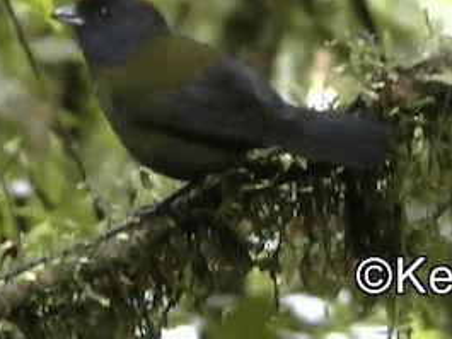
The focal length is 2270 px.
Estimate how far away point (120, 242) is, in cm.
84.3
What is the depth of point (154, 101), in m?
0.928
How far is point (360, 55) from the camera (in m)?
0.885
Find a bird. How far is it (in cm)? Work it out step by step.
Pixel: (198, 96)
Edges: (55, 17), (372, 167)
Apparent span = √((372 - 55)² + (167 - 17)²) = 351 px
True span ≈ 14.2 cm
Depth = focal length × true span / apparent span = 2270 × 14.2 / 351 = 91.8 cm
